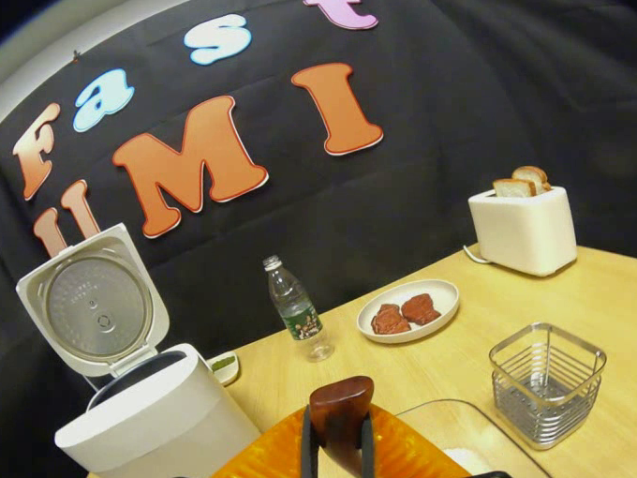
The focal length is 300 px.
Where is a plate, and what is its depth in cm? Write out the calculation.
Pixel: (441, 290)
Opposite edges: (358, 327), (458, 297)
Span in the image = √((458 − 358)² + (327 − 297)²) = 104 px
Actual span ≈ 20.4 cm
Depth = focal length × actual span / span in the image = 300 × 20.4 / 104 = 58.8 cm
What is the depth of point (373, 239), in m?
0.77
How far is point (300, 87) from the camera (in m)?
0.63
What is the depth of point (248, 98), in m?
0.62
